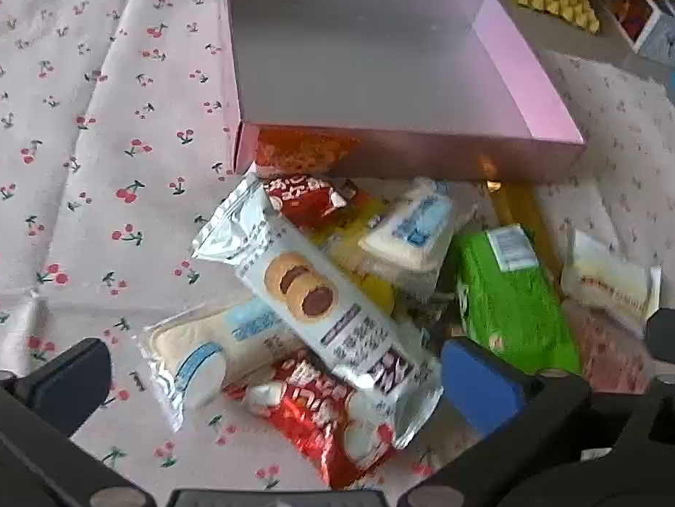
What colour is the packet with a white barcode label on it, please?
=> Bright green
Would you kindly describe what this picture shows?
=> A pile of assorted wrapped snacks lies on a cherry-patterned cloth in front of an open pink box, with dark gripper parts visible along the bottom edge.
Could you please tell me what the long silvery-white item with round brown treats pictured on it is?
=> A wrapped snack packet
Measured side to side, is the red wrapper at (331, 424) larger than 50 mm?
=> no
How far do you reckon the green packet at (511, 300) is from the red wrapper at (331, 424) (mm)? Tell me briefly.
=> About 100 mm, straight-line.
